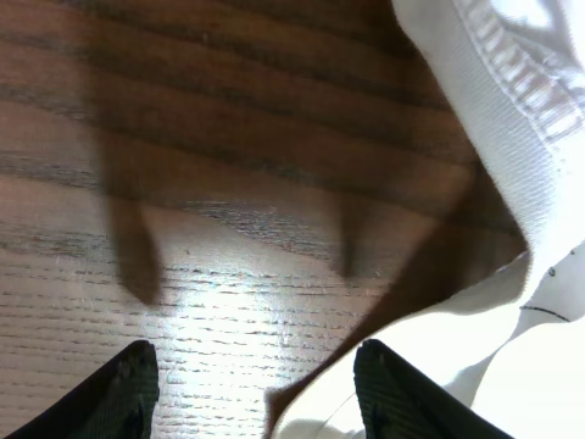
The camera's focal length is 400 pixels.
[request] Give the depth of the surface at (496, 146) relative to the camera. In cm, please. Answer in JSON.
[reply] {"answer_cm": 8.5}
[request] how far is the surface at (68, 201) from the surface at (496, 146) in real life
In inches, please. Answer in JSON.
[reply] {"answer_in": 3.8}
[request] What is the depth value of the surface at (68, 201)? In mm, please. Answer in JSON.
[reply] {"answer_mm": 92}
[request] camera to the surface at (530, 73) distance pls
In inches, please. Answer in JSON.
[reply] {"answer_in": 3.4}
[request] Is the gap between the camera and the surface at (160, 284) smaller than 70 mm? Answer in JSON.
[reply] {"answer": false}
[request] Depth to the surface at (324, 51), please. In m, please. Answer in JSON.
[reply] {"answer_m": 0.090}
